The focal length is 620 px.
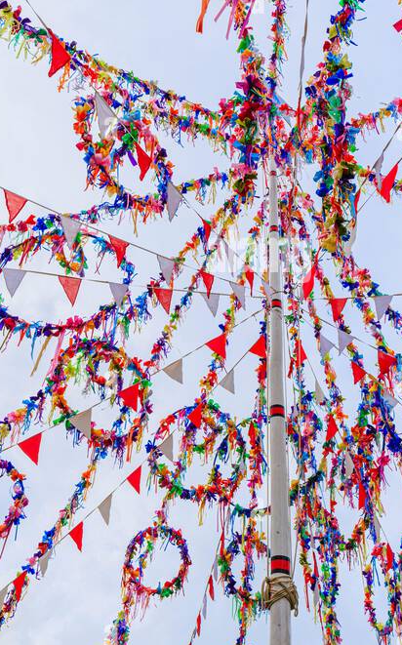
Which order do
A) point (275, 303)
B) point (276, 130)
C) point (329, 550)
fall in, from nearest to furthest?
point (275, 303)
point (276, 130)
point (329, 550)

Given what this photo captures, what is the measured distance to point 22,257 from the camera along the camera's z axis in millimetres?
6485

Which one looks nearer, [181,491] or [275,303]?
[275,303]

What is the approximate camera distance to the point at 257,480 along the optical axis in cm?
844

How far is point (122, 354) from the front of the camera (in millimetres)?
7034

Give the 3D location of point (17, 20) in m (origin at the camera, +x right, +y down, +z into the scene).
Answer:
(-1.42, -2.36, 4.95)

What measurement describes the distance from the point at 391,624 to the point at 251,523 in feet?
7.31

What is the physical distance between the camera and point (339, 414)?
25.8 feet

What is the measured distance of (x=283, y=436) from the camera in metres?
5.02

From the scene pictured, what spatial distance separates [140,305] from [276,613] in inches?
151

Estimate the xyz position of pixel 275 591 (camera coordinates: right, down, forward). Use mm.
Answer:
(522, 1832, 4290)

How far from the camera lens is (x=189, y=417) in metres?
7.37

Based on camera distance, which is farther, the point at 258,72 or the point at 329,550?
the point at 329,550

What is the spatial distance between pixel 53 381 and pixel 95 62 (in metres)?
3.30

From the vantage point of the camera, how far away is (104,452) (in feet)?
23.7

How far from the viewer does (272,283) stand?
19.8 ft

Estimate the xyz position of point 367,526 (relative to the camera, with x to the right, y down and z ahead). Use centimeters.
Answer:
(206, 250, 759)

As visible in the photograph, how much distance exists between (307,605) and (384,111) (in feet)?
19.2

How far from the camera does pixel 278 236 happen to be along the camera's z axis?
6.31 metres

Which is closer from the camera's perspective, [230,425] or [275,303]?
[275,303]

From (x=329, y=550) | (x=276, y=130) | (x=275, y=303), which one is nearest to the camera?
(x=275, y=303)

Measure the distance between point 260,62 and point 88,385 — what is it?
396 centimetres

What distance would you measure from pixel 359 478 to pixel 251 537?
5.49 ft
